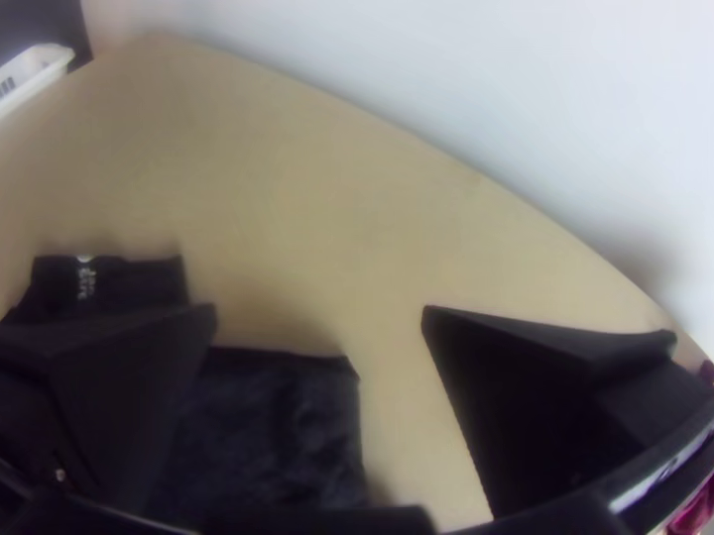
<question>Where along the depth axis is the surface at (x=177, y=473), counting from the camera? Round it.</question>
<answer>15 centimetres.</answer>
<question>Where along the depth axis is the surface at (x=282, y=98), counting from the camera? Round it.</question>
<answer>35 centimetres.</answer>
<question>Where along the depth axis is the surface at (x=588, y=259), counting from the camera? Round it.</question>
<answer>31 centimetres.</answer>
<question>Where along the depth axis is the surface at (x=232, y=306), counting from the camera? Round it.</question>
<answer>22 centimetres.</answer>
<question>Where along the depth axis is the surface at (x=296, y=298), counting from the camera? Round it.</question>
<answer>24 centimetres.</answer>
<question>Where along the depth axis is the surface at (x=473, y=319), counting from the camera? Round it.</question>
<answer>8 centimetres.</answer>
